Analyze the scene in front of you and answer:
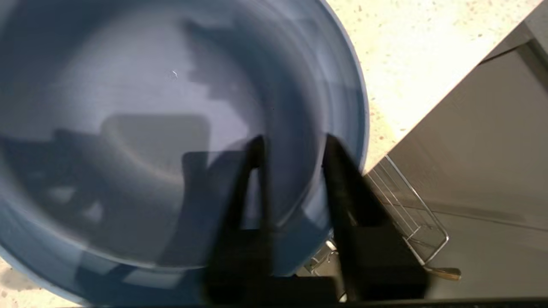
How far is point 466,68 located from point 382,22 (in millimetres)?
73

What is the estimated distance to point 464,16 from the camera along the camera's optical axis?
0.206 m

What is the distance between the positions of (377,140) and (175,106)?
138 millimetres

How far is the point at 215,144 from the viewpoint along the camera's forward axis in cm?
17.2

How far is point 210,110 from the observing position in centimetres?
17.2

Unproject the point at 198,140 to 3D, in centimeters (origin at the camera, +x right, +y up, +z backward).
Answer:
(-4.6, 1.0, -17.2)

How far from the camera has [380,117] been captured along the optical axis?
0.198m

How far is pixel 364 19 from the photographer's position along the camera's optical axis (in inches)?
7.76

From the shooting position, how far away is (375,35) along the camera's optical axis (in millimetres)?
198

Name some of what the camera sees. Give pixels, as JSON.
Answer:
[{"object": "blue plate", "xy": [141, 128]}]

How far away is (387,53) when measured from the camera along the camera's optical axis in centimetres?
20.0

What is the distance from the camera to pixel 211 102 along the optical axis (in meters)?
0.171

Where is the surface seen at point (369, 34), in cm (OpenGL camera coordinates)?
(6.9, 8.7, -19.7)
